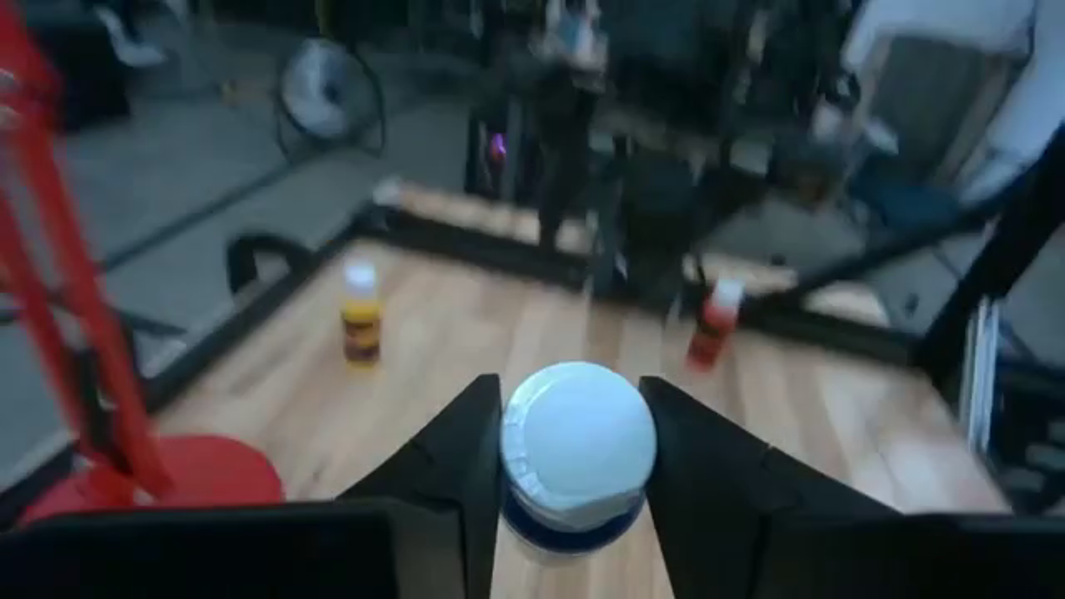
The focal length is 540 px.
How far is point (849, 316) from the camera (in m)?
0.695
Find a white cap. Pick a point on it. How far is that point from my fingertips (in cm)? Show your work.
Where the fingertips would meet: at (585, 398), depth ≈ 11.0 cm
White cap: at (578, 441), depth ≈ 8.5 cm
Forward = object depth − fingertip depth = 8.5 − 11.0 = -2.5 cm
Right of the fingertips ≈ -0.3 cm
Down from the fingertips ≈ 0.3 cm
Straight-line distance = √(forward² + right² + down²) = √((-2.5)² + (-0.3)² + 0.3²) = 2.5 cm
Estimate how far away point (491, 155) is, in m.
2.514
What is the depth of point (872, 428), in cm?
54.6
